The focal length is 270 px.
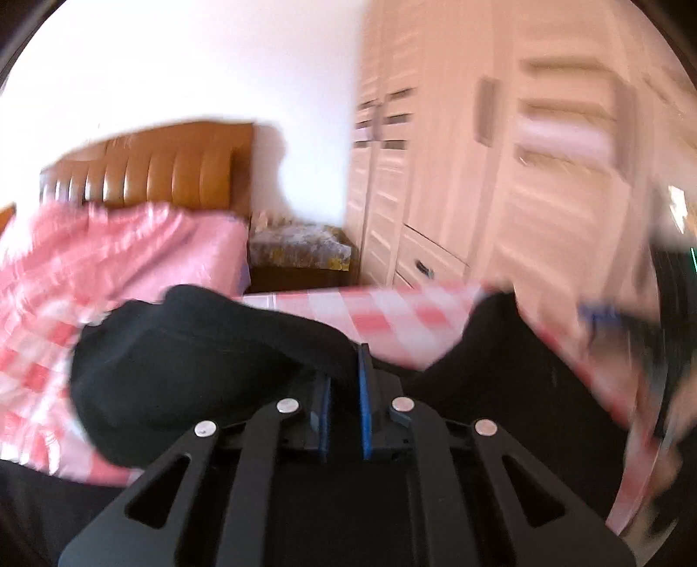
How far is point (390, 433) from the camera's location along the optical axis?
69mm

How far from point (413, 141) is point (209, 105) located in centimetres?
117.1

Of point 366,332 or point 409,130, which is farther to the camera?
point 409,130

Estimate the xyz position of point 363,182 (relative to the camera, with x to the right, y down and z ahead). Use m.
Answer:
(0.083, -0.558, 1.335)

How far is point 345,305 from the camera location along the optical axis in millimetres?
433

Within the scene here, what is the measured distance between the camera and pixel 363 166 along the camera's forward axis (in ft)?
4.333

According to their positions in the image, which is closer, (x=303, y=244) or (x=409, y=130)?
(x=409, y=130)

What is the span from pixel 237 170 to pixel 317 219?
23.09 inches

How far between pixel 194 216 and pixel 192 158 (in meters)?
0.323

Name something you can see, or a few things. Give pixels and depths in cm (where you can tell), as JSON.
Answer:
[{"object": "black pants", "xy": [183, 358]}, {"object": "floral cover", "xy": [301, 249], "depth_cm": 131.5}, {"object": "pink-and-white checked sheet", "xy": [384, 319], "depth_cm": 40.9}]

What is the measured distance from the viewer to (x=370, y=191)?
4.158 feet

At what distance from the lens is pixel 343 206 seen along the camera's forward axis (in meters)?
1.645

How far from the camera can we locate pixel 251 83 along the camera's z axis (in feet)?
3.704

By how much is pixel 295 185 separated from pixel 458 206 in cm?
109.3

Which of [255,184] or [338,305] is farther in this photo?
[255,184]

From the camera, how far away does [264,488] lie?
4.5 cm

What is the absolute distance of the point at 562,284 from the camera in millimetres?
409

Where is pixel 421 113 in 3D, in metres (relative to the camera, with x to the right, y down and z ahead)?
(0.261, -0.619, 0.783)
